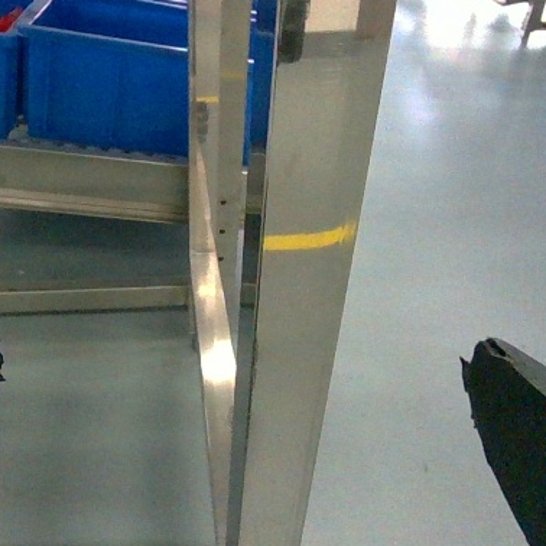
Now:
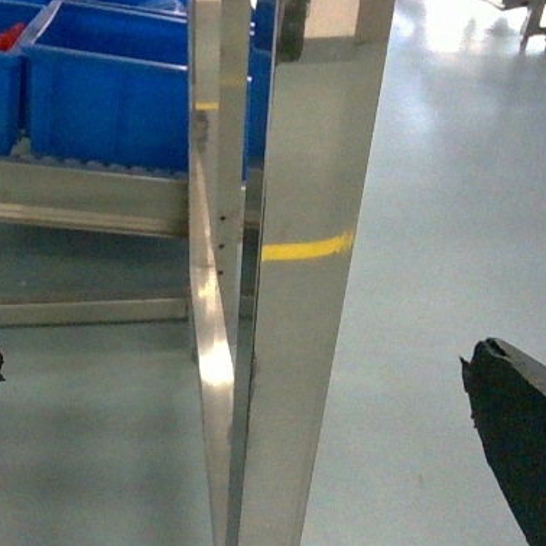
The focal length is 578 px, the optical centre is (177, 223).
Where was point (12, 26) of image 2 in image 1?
[10, 10]
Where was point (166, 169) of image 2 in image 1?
[165, 153]
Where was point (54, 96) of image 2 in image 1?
[52, 78]
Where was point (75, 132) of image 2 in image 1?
[74, 116]
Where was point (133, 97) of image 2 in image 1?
[132, 80]
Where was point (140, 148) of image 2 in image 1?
[140, 132]
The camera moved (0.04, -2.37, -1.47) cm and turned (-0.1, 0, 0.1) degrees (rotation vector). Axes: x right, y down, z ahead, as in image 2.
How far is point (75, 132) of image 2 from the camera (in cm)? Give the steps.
In image 1: (74, 116)
Lens distortion: small
Corrected for the turn = (74, 116) rotated by (0.1, 0, -0.1) degrees = (74, 115)
Parallax in y = 115 - 132 = -17 px
Pixels from centre = 115 - 223 = -108 px
Depth = (focal length · move down - pixels from centre · move ahead) / parallax = (578 · (-2.37) - (-108) · (-1.47)) / (-17) = (-1369.86 - 158.76) / (-17) = -1528.62 / (-17) = 89.9 cm
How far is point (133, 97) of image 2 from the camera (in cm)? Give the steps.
In image 1: (132, 80)
Lens distortion: small
Corrected for the turn = (132, 80) rotated by (0.1, 0, -0.1) degrees = (132, 79)
Parallax in y = 79 - 97 = -18 px
Pixels from centre = 79 - 223 = -144 px
Depth = (focal length · move down - pixels from centre · move ahead) / parallax = (578 · (-2.37) - (-144) · (-1.47)) / (-18) = (-1369.86 - 211.68) / (-18) = -1581.54 / (-18) = 87.9 cm
